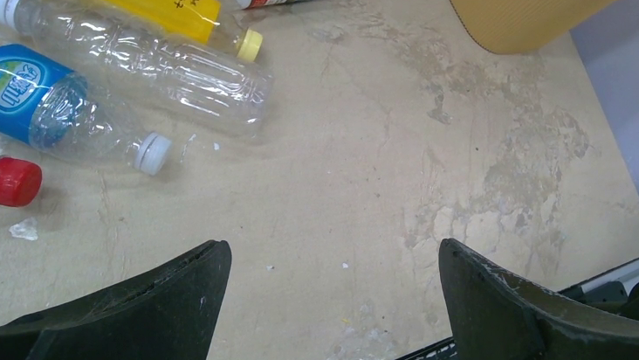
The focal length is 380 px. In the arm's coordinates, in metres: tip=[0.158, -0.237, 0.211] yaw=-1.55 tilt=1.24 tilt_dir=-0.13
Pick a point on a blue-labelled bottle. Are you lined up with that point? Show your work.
Blue-labelled bottle: at (37, 104)
Going straight down, the gripper lands at: (245, 290)
Error right in the image ≈ -0.157 m
Error up in the image ≈ 0.106 m
Image right, in the arm's axes = (cos(yaw), sin(yaw)) = (cos(-1.55), sin(-1.55)) = (0.021, -1.000)
Image up, in the arm's axes = (-sin(yaw), cos(yaw)) = (1.000, 0.021)
Move = error right · image right + error up · image up = -0.157 · (0.021, -1.000) + 0.106 · (1.000, 0.021) = (0.103, 0.159) m
Goal = tip + move = (0.158, -0.237) + (0.103, 0.159) = (0.261, -0.078) m
Length of the move = √(0.103² + 0.159²) = 0.189 m
Lined up (within 0.02 m)? 0.189 ≥ 0.02, so no
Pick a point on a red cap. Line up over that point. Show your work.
Red cap: at (11, 181)
Going straight down, the gripper lands at: (245, 290)
Error right in the image ≈ -0.162 m
Error up in the image ≈ 0.056 m
Image right, in the arm's axes = (cos(yaw), sin(yaw)) = (cos(-1.55), sin(-1.55)) = (0.021, -1.000)
Image up, in the arm's axes = (-sin(yaw), cos(yaw)) = (1.000, 0.021)
Move = error right · image right + error up · image up = -0.162 · (0.021, -1.000) + 0.056 · (1.000, 0.021) = (0.053, 0.163) m
Goal = tip + move = (0.158, -0.237) + (0.053, 0.163) = (0.211, -0.074) m
Length of the move = √(0.053² + 0.163²) = 0.171 m
Lined up to begin with (within 0.02 m)? 0.171 ≥ 0.02, so no
